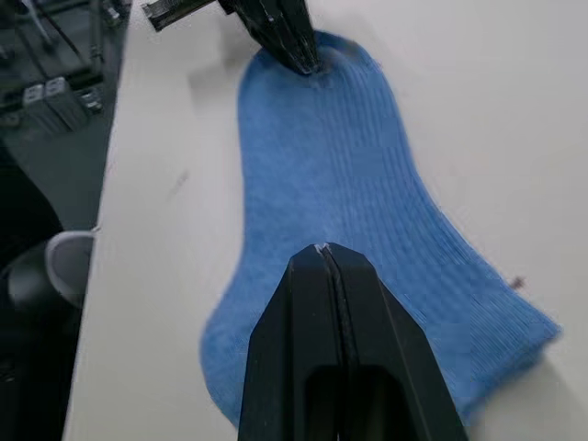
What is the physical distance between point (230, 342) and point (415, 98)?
14.1 centimetres

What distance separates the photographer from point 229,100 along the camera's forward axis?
20.0 centimetres

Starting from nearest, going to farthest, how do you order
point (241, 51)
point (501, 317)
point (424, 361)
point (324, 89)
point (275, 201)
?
1. point (424, 361)
2. point (501, 317)
3. point (275, 201)
4. point (324, 89)
5. point (241, 51)

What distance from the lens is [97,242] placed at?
0.16 meters

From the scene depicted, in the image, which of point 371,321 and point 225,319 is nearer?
point 371,321

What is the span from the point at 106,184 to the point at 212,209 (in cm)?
6.6

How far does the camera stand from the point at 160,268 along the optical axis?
0.15 metres

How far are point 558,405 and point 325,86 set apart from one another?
15.7cm

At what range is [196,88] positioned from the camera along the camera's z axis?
0.699ft

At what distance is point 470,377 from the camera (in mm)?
100

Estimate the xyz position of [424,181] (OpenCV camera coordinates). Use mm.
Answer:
(54, -15, 149)

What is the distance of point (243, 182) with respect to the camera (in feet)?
0.53

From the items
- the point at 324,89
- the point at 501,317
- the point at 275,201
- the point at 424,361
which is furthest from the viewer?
the point at 324,89

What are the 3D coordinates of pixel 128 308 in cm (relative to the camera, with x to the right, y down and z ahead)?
(-6.6, 3.6, 14.1)

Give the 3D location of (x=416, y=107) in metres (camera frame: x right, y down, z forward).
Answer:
(0.060, -0.054, 0.173)

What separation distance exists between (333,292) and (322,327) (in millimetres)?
10

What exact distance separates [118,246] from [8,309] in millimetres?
192

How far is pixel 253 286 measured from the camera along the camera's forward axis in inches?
5.01

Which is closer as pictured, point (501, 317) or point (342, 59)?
point (501, 317)

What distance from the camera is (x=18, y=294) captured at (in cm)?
29.1

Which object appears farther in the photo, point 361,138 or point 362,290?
point 361,138

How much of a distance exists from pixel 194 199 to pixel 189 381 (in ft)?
0.26

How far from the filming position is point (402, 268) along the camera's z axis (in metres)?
0.12
